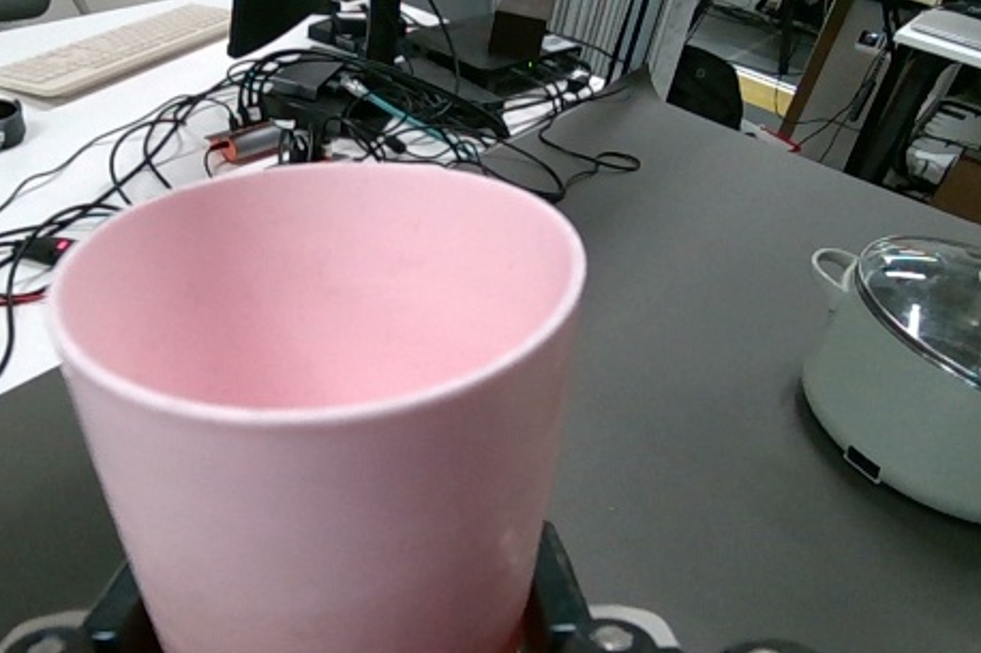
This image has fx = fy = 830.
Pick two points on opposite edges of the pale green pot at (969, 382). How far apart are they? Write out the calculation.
Actual size ~ 23.8 cm
Edges: (943, 240), (943, 512)
Apparent size = 512 - 240 = 272 px
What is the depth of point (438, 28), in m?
1.295
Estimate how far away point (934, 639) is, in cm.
57.6
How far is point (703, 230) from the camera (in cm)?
101.2
